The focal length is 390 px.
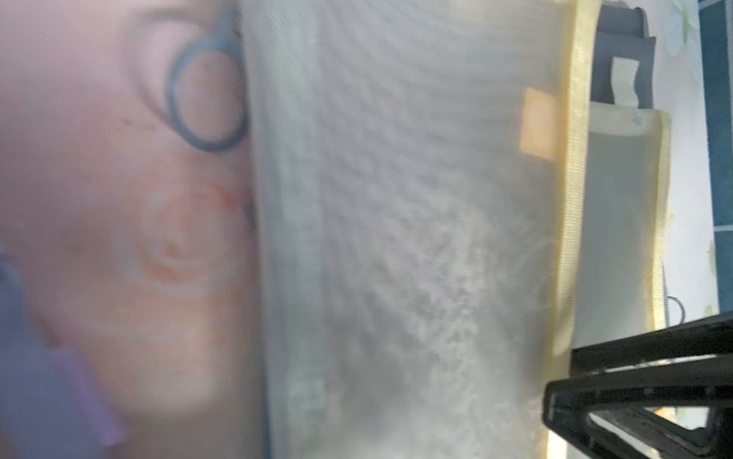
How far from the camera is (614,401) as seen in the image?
0.12 m

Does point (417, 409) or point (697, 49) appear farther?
point (697, 49)

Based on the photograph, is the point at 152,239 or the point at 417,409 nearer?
the point at 152,239

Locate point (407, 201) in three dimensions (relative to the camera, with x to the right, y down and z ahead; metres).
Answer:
(0.013, -0.007, 0.121)

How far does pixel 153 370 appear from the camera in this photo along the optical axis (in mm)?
99

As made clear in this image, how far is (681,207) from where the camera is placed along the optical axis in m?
0.30

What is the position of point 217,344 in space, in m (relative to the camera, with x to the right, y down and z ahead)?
(-0.039, 0.029, 0.106)

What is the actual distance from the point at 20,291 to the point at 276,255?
52 millimetres

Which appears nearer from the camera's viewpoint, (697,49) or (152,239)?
(152,239)

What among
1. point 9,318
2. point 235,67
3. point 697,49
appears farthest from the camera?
point 697,49

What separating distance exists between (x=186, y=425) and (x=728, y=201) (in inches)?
21.74

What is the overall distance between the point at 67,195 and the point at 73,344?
0.100ft

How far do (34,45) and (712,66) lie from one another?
21.35 inches

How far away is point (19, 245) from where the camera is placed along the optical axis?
9.1 cm

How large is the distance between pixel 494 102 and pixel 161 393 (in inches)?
5.03

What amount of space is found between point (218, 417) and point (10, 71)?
8.3cm

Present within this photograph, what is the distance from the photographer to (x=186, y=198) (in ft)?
0.35

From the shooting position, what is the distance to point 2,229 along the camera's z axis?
3.54 inches

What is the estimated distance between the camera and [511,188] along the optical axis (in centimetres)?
13.7

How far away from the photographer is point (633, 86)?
21.4 cm

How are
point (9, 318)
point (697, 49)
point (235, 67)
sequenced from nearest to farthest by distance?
point (9, 318)
point (235, 67)
point (697, 49)

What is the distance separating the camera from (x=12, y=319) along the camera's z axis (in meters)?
0.09

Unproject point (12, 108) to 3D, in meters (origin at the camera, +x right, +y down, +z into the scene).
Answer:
(-0.071, -0.022, 0.094)
